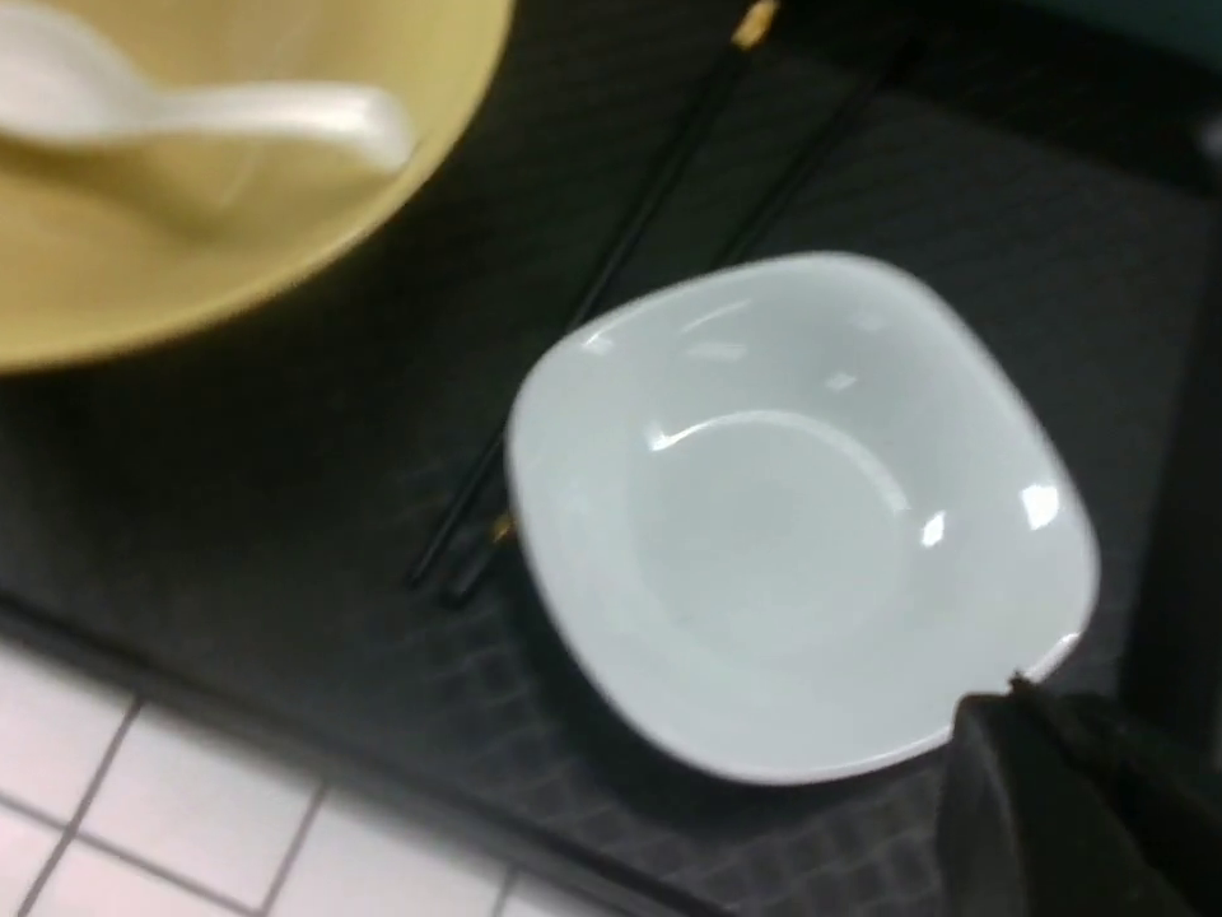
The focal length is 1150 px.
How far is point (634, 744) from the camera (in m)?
0.285
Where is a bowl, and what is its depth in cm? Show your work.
Pixel: (811, 545)
Edge pixels: (679, 285), (913, 755)
Span in the image = √((913 − 679)² + (755 − 285)²) = 525 px
True span ≈ 13.2 cm
Distance from the camera = focal length × true span / span in the image = 1150 × 13.2 / 525 = 28.9 cm
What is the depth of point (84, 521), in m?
0.299
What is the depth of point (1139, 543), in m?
0.321
